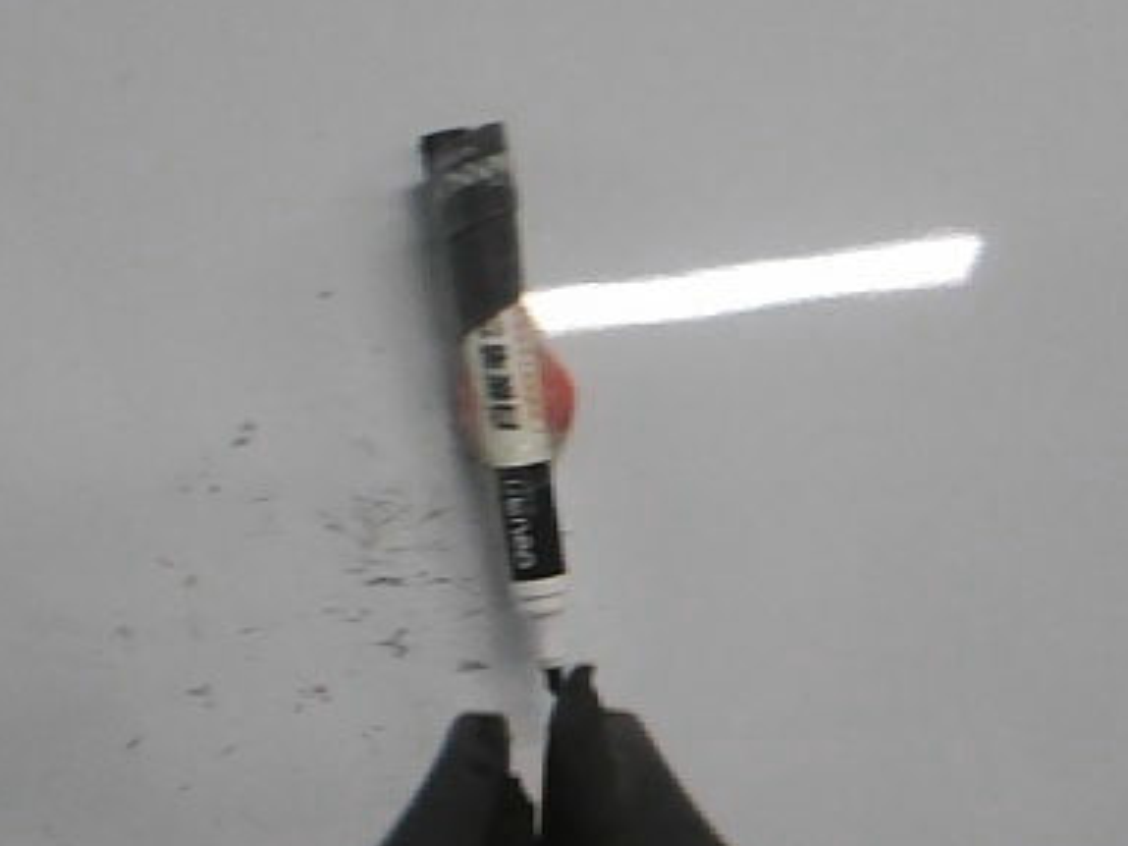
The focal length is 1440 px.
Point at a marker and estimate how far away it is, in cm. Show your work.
Location: (513, 387)
Endpoints: (463, 417), (571, 399)
Size in pixels = sqrt((571 - 463)^2 + (417 - 399)^2) = 109 px
Real size: about 2.8 cm
Depth = focal length * real size / size in pixels = 1440 * 2.8 / 109 = 37.0 cm
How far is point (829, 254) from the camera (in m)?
0.369
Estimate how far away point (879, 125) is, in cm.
36.8
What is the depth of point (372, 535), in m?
0.365
